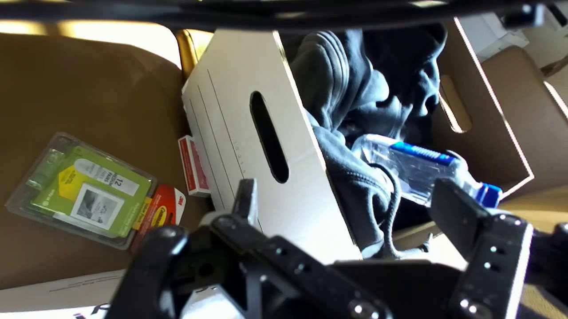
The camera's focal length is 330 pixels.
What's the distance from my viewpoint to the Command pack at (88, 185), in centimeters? about 36.4 cm
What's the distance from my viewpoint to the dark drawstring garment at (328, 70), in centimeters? about 35.6 cm
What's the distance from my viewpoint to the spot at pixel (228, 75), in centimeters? about 38.4 cm
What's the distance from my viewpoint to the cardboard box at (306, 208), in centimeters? about 31.2 cm
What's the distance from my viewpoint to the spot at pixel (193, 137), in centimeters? about 50.3 cm
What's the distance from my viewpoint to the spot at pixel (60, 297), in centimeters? about 28.1 cm
